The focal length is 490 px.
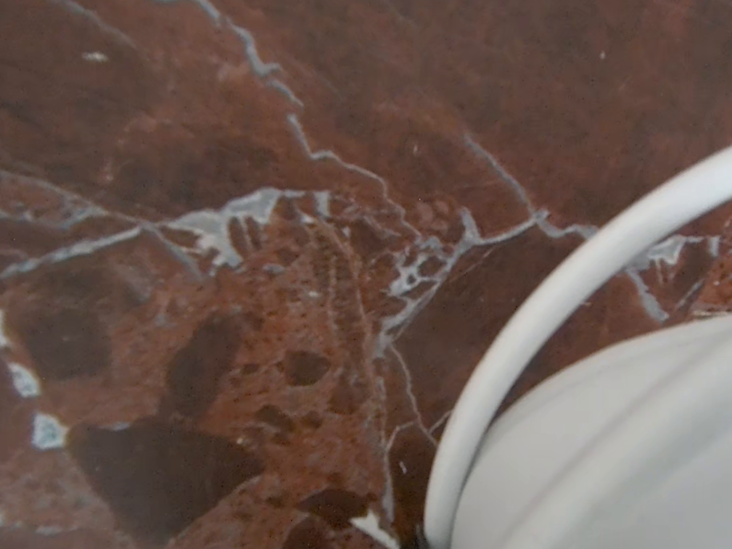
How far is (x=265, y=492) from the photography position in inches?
3.94

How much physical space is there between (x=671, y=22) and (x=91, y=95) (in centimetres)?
11.7

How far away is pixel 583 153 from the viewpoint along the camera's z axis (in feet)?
0.332

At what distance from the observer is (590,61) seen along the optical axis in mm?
100

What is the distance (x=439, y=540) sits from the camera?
9.3 cm

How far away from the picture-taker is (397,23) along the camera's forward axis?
97 millimetres

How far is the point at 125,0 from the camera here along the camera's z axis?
0.094 metres

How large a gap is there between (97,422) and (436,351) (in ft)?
0.212

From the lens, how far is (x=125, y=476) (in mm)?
98

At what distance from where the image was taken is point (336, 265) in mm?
99

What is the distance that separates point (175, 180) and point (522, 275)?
7.0 cm

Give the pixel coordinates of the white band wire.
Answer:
(569,276)

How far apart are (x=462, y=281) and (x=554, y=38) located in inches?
2.04

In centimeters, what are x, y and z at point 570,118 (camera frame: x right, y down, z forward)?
(4.4, -3.1, 10.1)

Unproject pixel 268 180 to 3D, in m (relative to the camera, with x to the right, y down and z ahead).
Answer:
(-0.018, -0.017, 0.097)
